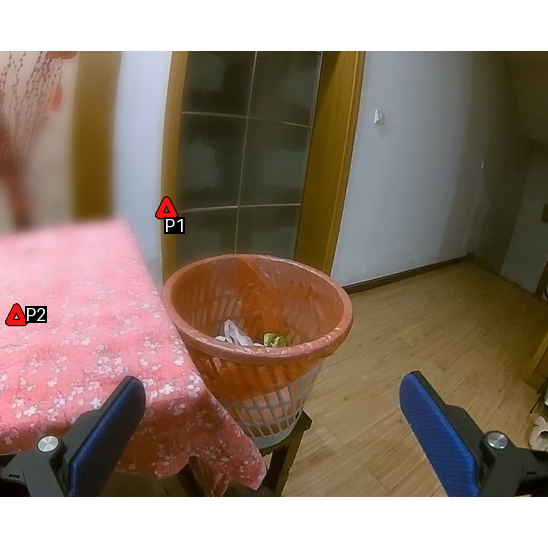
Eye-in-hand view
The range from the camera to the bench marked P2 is 0.287 metres.
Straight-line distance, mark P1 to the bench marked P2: 0.932 metres.
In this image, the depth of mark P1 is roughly 1.158 metres.
